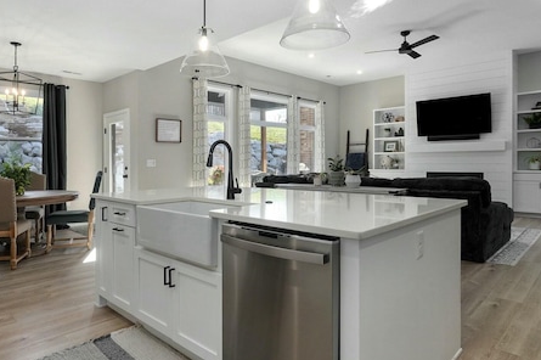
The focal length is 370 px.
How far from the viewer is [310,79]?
8.73 metres

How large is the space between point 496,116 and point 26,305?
25.3 ft

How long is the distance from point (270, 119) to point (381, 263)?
264 inches

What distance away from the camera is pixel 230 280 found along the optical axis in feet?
5.71

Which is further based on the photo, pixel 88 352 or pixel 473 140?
pixel 473 140

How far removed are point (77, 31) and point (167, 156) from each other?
254 centimetres

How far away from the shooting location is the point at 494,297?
323cm

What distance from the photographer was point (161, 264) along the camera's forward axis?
2.18 metres

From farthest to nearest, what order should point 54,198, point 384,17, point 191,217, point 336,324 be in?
point 384,17
point 54,198
point 191,217
point 336,324

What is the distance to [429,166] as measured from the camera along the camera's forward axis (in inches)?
314

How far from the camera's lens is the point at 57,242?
4.91 meters

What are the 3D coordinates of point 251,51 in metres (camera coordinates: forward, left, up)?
(6.45, 0.36, 2.28)

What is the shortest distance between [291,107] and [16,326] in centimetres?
657

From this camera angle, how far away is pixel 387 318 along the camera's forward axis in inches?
60.2

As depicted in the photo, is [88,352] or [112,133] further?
[112,133]

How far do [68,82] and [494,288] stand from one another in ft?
21.7

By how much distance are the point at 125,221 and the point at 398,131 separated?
7.56 meters

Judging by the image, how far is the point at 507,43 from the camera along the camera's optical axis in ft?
21.2

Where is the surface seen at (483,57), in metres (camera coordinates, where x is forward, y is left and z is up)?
(7.15, -3.91, 2.28)

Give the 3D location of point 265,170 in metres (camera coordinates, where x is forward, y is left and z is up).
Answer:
(7.85, 0.13, 0.20)

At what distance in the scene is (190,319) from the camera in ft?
6.63

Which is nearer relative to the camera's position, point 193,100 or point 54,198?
point 54,198

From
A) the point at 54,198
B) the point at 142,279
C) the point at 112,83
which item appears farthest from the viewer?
the point at 112,83
